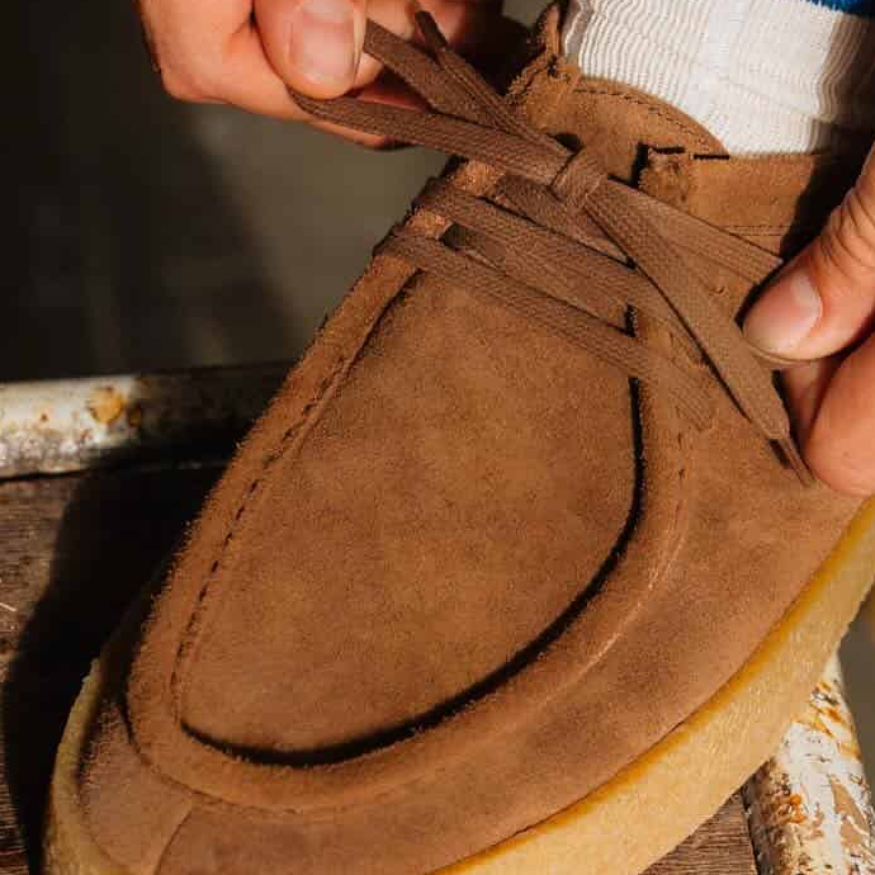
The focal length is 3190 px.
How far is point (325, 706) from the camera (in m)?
0.614
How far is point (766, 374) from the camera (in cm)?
65.0
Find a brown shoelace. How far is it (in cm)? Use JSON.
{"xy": [563, 236], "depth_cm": 65.5}
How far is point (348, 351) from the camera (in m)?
0.655
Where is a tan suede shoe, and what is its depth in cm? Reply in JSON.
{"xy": [472, 577], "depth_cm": 62.9}
